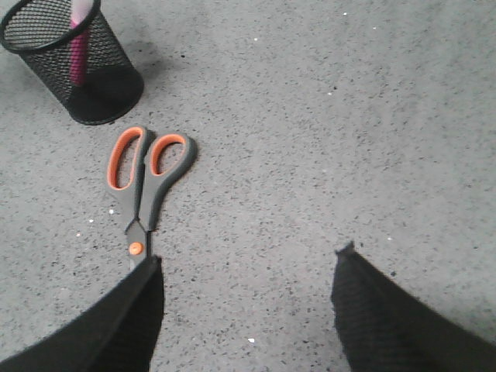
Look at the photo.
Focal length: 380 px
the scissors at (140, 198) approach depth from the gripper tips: 192 millimeters
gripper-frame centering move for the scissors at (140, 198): left 89 millimeters, down 55 millimeters
